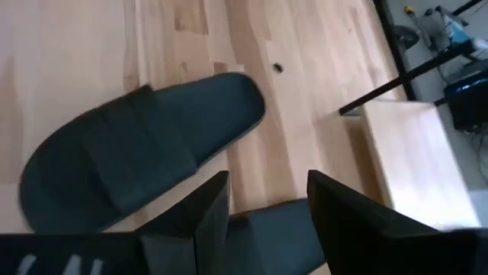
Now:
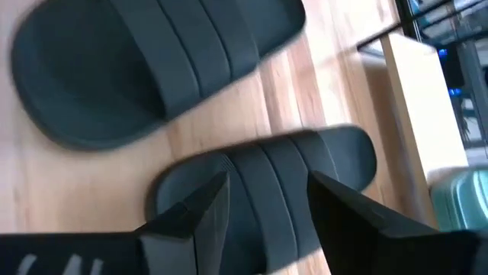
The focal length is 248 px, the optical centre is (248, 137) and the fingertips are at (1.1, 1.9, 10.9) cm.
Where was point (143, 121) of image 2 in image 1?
[107, 217]
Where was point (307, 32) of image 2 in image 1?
[280, 106]
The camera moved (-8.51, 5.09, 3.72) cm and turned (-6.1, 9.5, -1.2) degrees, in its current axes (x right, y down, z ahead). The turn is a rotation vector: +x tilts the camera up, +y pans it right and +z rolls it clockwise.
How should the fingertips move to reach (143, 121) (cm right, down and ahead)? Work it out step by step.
In image 1: (107, 217)
Lens distortion: small
Without the rotation = (107, 217) rotated by (6.1, -9.5, 1.2) degrees = (50, 193)
Disparity in x = 50 − 143 = -93 px
Pixels from centre = 50 − 248 = -198 px
Depth = (focal length × move right − pixels from centre × move ahead) / disparity = (248 × (-8.51) − (-198) × 3.72) / (-93) = (-2110.48 − (-736.56)) / (-93) = -1373.92 / (-93) = 14.8 cm
Right of the camera = (x − centre x) × depth / focal length = (143 − 248) × 14.8 / 248 = -6.3 cm
Down from the camera = (y − centre y) × depth / focal length = (121 − 137) × 14.8 / 248 = -1.0 cm
From the fingertips = (right, down, depth) − fingertips = (-6.3, -1.0, 14.8) − (1.1, 1.9, 10.9) = (-7.4, -2.9, 3.9) cm
Between the fingers? no
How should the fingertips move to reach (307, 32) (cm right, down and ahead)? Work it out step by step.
In image 1: (280, 106)
Lens distortion: small
Without the rotation = (280, 106) rotated by (6.1, -9.5, 1.2) degrees = (240, 79)
Disparity in x = 240 − 307 = -67 px
Pixels from centre = 240 − 248 = -8 px
Depth = (focal length × move right − pixels from centre × move ahead) / disparity = (248 × (-8.51) − (-8) × 3.72) / (-67) = (-2110.48 − (-29.76)) / (-67) = -2080.72 / (-67) = 31.1 cm
Right of the camera = (x − centre x) × depth / focal length = (307 − 248) × 31.1 / 248 = 7.4 cm
Down from the camera = (y − centre y) × depth / focal length = (32 − 137) × 31.1 / 248 = -13.2 cm
From the fingertips = (right, down, depth) − fingertips = (7.4, -13.2, 31.1) − (1.1, 1.9, 10.9) = (6.3, -15.1, 20.2) cm
Between the fingers? no
